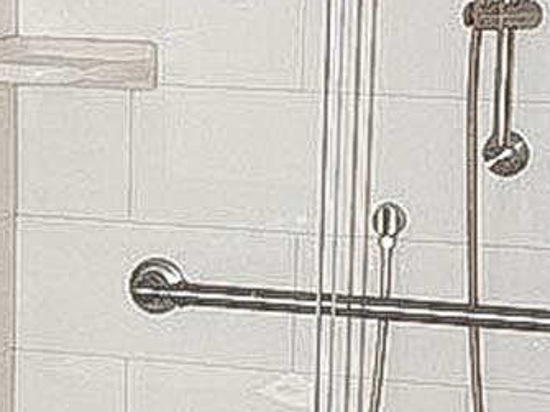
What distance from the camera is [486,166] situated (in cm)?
233

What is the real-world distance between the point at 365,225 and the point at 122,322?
33 cm

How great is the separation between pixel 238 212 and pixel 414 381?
11.0 inches

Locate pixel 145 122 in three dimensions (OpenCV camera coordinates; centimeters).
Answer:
(-15, -10, 246)

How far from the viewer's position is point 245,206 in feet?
7.96

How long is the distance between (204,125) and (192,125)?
0.01 m

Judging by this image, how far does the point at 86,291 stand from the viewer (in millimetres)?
2484

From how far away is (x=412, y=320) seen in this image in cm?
236

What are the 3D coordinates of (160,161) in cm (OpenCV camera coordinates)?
(-13, -5, 246)

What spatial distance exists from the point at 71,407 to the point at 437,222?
0.50 metres

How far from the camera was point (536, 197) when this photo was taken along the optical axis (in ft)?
7.59

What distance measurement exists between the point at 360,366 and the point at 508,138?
0.31 m

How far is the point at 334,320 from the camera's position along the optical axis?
2413 millimetres

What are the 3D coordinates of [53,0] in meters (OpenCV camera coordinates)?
(-0.26, -0.24, 2.45)

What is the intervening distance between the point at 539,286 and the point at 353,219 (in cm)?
22

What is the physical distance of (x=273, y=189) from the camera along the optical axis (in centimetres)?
241

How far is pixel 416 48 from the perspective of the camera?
232 cm

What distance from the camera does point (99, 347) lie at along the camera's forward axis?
2.49 meters
